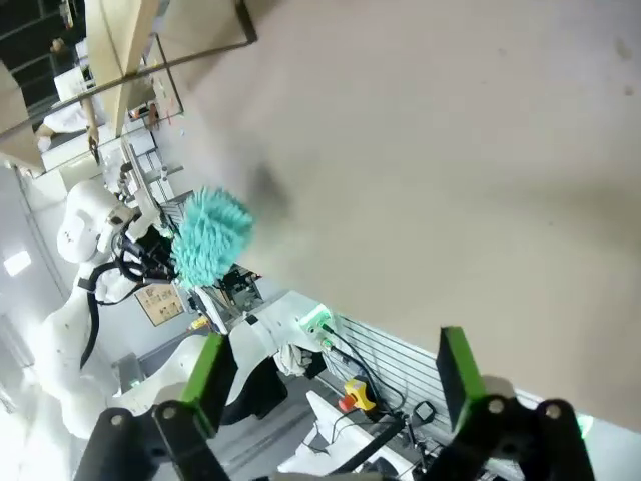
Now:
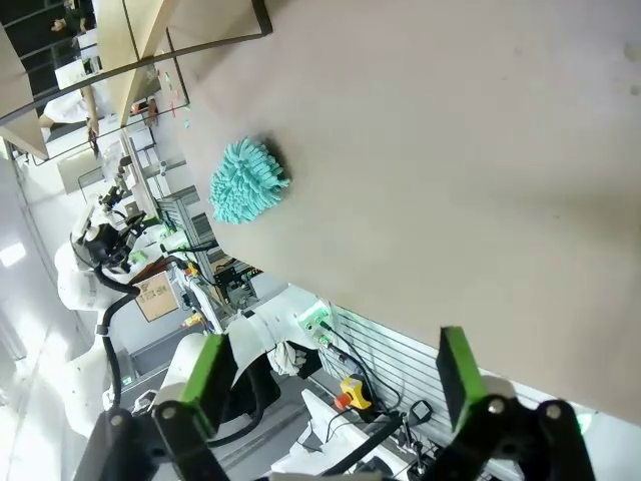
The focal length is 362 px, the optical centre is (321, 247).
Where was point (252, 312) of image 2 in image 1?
[254, 316]
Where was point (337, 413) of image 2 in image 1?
[341, 414]
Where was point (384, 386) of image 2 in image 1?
[387, 387]
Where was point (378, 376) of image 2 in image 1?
[381, 377]
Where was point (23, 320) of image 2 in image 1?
[30, 328]
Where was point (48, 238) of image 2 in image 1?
[53, 245]
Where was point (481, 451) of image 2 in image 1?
on the gripper
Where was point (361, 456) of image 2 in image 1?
[366, 457]
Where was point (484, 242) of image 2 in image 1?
[474, 250]
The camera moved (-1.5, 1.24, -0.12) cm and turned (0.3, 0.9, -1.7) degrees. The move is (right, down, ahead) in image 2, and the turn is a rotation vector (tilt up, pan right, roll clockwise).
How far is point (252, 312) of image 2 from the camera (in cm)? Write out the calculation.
In image 1: (254, 316)
Lens distortion: small
Without the rotation = (254, 316) rotated by (-0.3, -0.9, 1.7) degrees = (246, 316)
Disparity in x = 246 - 252 = -6 px, too small to triangulate
Depth by eye ~ 89.4 cm
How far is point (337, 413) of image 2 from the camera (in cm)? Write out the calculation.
In image 1: (341, 414)
Lens distortion: too large to triangulate
Depth by eye ~ 97.7 cm
